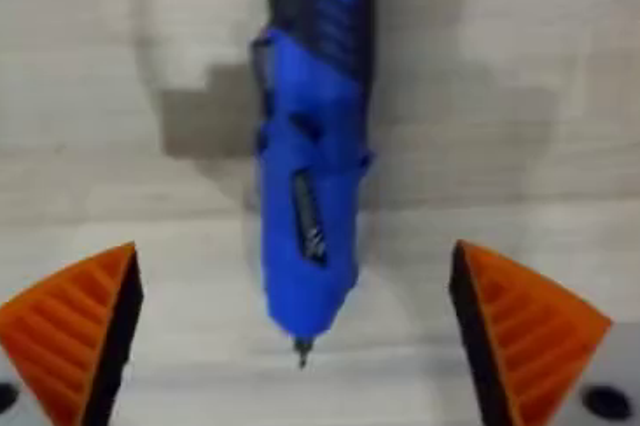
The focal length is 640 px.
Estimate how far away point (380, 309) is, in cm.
36.6
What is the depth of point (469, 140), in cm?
32.4
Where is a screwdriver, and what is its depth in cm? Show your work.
Position in the image: (306, 133)
Endpoints: (257, 145), (368, 145)
Apparent span = 368 - 257 = 111 px
Physical span ~ 5.0 cm
Distance from the camera = focal length * physical span / apparent span = 640 * 5.0 / 111 = 28.8 cm
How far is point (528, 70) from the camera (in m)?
0.31
